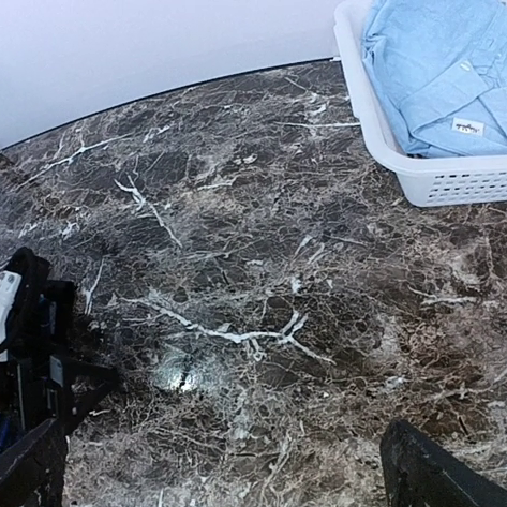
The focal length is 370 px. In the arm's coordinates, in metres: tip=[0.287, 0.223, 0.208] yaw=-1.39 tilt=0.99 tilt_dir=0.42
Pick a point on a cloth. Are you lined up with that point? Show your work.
Cloth: pixel (470, 83)
Going straight down, the gripper lands at: (313, 440)
Error right in the image ≈ 0.228 m
Error up in the image ≈ 0.312 m
Image right, in the arm's axes = (cos(yaw), sin(yaw)) = (cos(-1.39), sin(-1.39)) = (0.180, -0.984)
Image up, in the arm's axes = (-sin(yaw), cos(yaw)) = (0.984, 0.180)
Move = error right * image right + error up * image up = 0.228 * (0.180, -0.984) + 0.312 * (0.984, 0.180) = (0.348, -0.168) m
Target = tip + move = (0.287, 0.223) + (0.348, -0.168) = (0.635, 0.055) m
Length of the move = sqrt(0.348^2 + (-0.168)^2) = 0.386 m
Lined up (within 0.02 m)? 0.386 >= 0.02, so no
